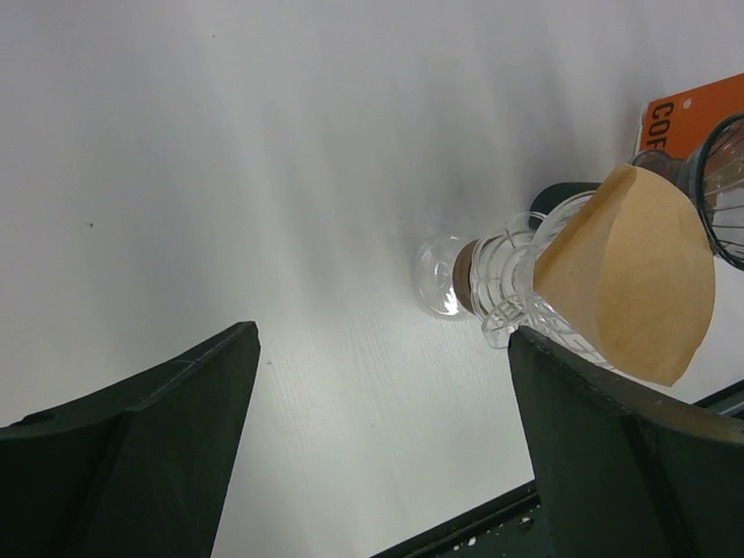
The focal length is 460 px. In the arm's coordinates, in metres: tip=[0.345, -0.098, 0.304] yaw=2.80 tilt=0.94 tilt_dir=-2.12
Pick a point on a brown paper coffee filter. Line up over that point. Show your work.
Brown paper coffee filter: pixel (629, 276)
Spot straight below the gripper: (301, 313)
Offset right in the image ≈ 0.141 m
Offset up in the image ≈ 0.024 m
Image right, in the arm's axes = (cos(yaw), sin(yaw)) = (cos(2.80), sin(2.80)) = (-0.942, 0.335)
Image up, in the arm's axes = (-sin(yaw), cos(yaw)) = (-0.335, -0.942)
Move = offset right × image right + offset up × image up = 0.141 × (-0.942, 0.335) + 0.024 × (-0.335, -0.942) = (-0.141, 0.025) m
New position = tip + move = (0.345, -0.098) + (-0.141, 0.025) = (0.204, -0.073) m
Distance to move = √((-0.141)² + 0.025²) = 0.143 m
Lined up before the move (within 0.02 m)? 0.143 ≥ 0.02, so no
